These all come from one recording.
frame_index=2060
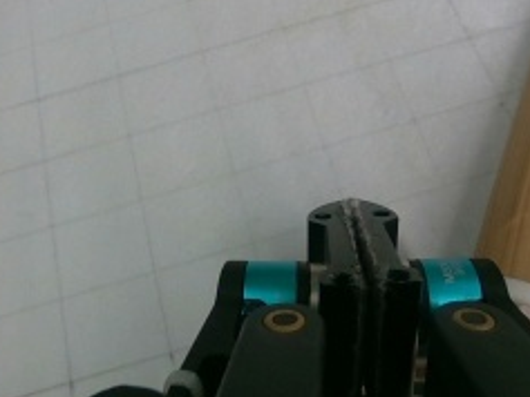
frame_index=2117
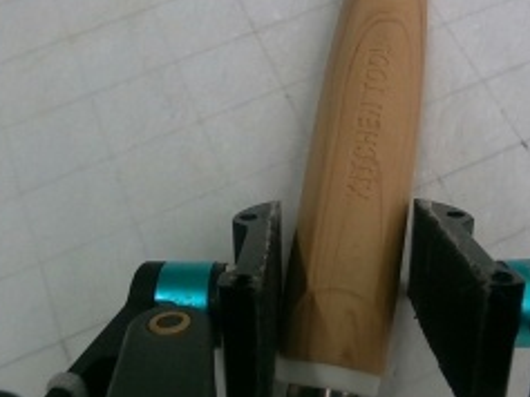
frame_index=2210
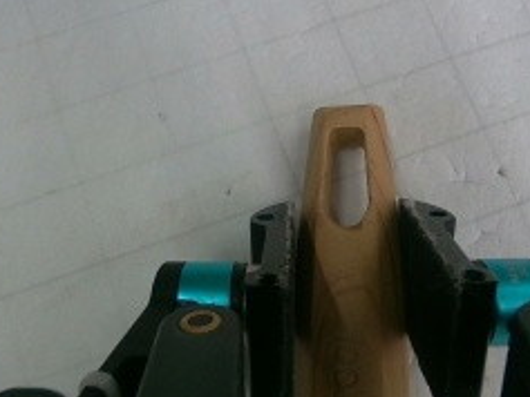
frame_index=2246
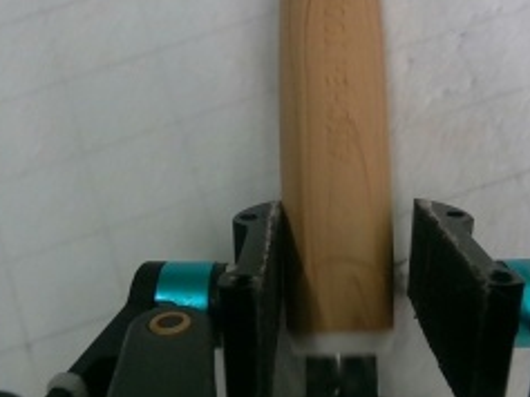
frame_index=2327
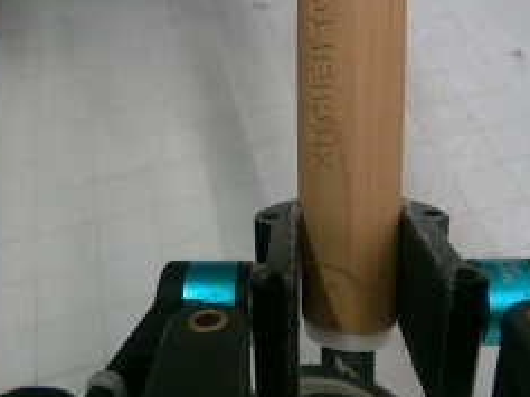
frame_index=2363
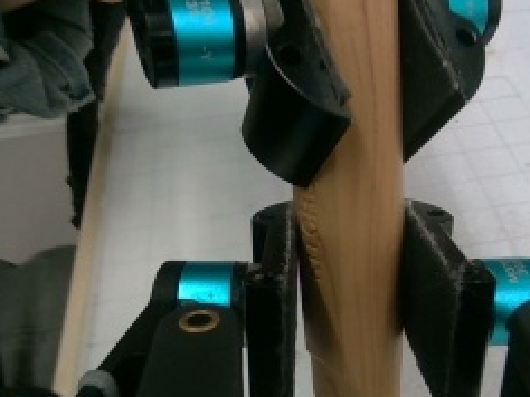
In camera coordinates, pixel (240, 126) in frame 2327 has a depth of 0.221 m.
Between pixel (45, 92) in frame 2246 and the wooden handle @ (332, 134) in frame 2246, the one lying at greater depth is pixel (45, 92) in frame 2246.
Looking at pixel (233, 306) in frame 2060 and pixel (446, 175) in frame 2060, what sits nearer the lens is pixel (233, 306) in frame 2060.
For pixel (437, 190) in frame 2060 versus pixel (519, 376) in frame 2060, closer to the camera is pixel (519, 376) in frame 2060.
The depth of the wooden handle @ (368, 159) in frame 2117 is 0.091 m.
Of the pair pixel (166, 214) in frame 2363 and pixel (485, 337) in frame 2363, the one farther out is pixel (166, 214) in frame 2363.
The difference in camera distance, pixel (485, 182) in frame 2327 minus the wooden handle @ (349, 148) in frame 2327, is 0.108 m.
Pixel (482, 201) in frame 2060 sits 0.113 m from the camera.
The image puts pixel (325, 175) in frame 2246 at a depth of 0.090 m.
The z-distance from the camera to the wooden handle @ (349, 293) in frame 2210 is 0.082 m.
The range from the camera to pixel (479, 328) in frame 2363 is 0.067 m.
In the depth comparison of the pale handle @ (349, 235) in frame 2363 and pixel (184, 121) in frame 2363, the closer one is the pale handle @ (349, 235) in frame 2363.
